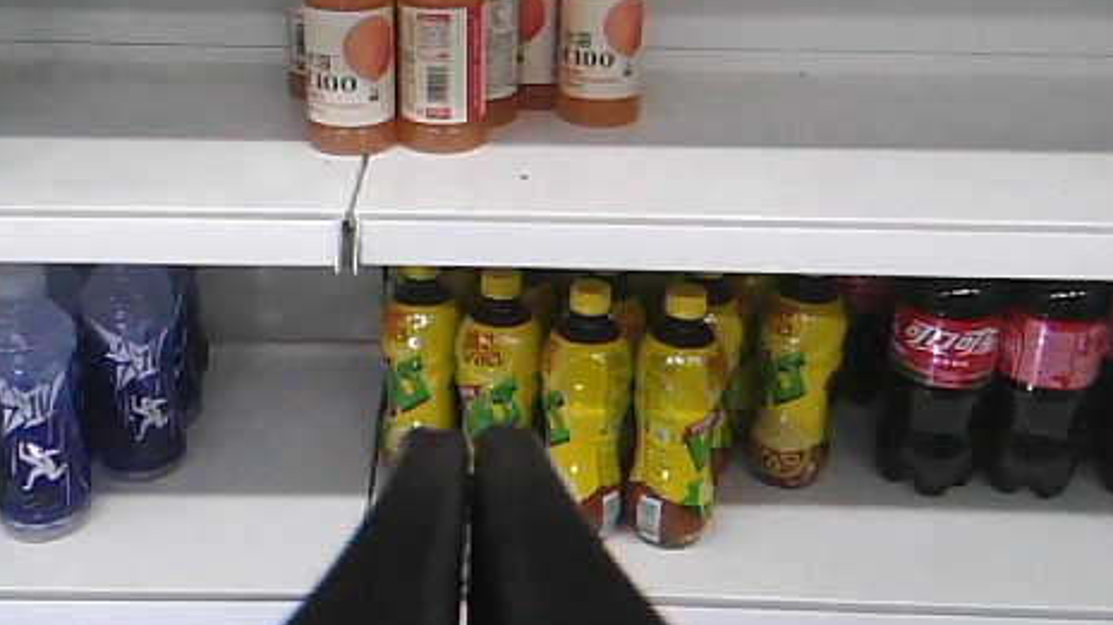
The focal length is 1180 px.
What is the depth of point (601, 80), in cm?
89.7
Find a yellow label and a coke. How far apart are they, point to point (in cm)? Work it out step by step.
Yellow label: at (587, 377), depth ≈ 86.1 cm
Coke: at (944, 338), depth ≈ 91.9 cm
Gap across the image ≈ 28.1 cm
Depth gap = 91.9 - 86.1 = 5.8 cm
Distance = √(gap across the image² + depth gap²) = √(28.1² + 5.8²) = 28.7 cm
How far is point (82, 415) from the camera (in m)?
0.93
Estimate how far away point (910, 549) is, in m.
0.91
